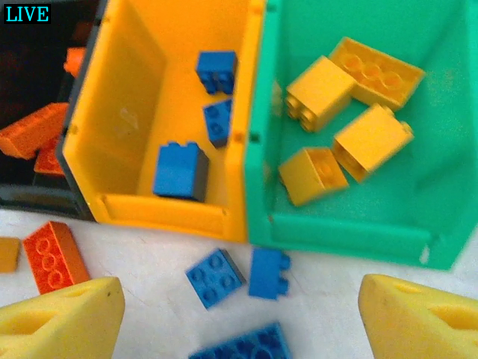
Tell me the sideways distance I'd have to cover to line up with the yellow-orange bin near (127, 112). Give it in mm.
89 mm to the left, roughly.
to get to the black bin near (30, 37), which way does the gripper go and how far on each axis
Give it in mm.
Looks like 198 mm to the left, 72 mm up and 239 mm forward.
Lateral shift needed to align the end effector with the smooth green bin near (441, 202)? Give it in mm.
Roughly 116 mm to the right.
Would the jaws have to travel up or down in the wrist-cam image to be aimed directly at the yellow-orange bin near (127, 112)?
Up from the camera's view.
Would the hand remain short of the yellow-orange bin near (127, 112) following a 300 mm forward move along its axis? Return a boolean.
False
